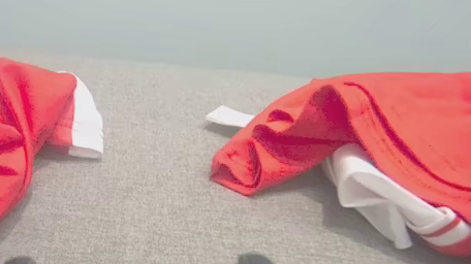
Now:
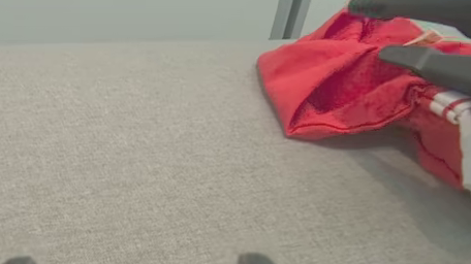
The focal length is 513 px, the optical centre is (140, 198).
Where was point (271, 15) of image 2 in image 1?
out of view
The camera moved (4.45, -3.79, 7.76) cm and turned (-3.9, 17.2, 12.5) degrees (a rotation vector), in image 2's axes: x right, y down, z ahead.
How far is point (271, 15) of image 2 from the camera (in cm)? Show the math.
Match in image 1: out of view, so can't triangulate
Estimated depth ≈ 81.6 cm
